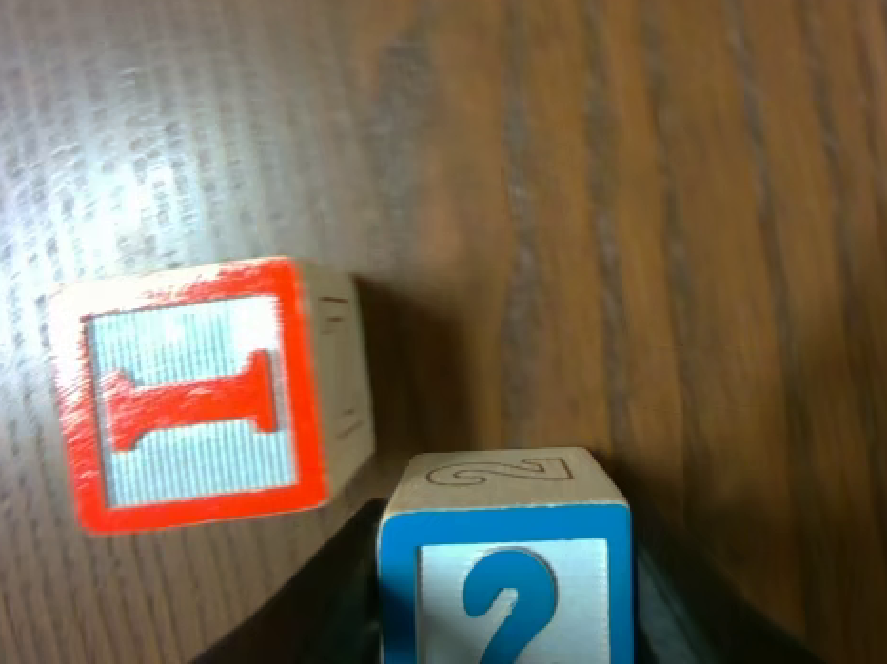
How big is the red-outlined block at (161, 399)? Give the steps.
Real size: about 3.0 cm
Endpoints: (59, 413), (314, 379)
Size in the image = sqrt((314 - 59)^2 + (413 - 379)^2) = 257 px
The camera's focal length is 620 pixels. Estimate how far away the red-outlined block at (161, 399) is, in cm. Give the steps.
Distance from the camera = focal length * real size / size in the image = 620 * 3.0 / 257 = 7.2 cm
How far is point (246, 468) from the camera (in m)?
0.071
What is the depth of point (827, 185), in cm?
10.2
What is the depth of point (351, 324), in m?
0.093
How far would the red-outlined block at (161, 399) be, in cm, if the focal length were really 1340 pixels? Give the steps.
Distance from the camera = focal length * real size / size in the image = 1340 * 3.0 / 257 = 15.6 cm
